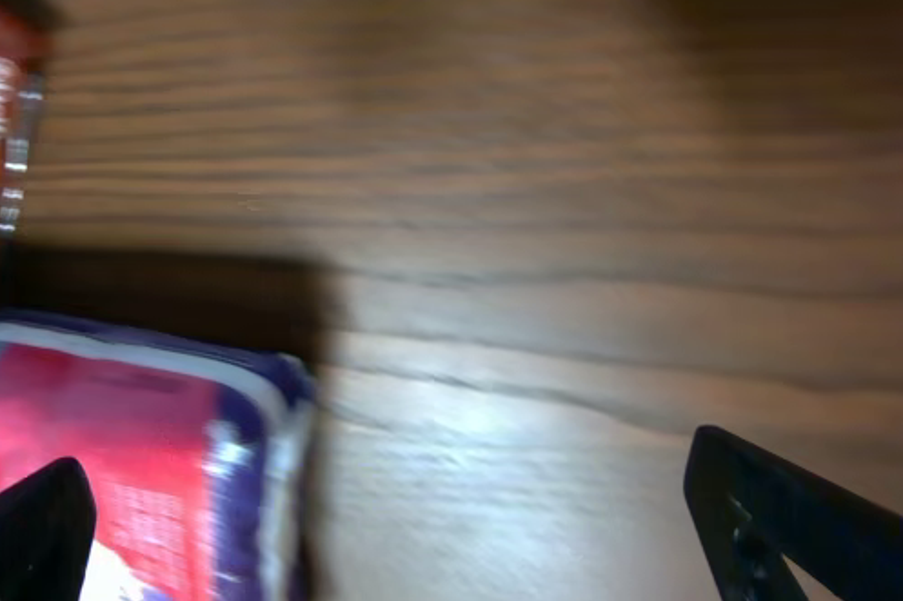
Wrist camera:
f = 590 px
The separation between the fingertips and the snack bag at (2, 391) measures 12.1 centimetres.
